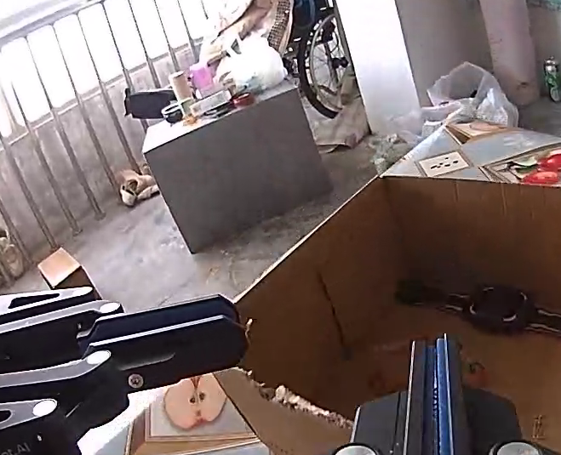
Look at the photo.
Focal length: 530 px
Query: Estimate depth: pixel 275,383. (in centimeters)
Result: 37.1
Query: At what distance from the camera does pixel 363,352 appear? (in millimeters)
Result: 422
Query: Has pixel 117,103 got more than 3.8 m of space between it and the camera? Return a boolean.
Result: False
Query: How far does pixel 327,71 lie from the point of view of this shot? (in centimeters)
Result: 243.5
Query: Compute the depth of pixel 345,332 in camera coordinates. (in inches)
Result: 16.5
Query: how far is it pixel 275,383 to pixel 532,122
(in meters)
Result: 1.823
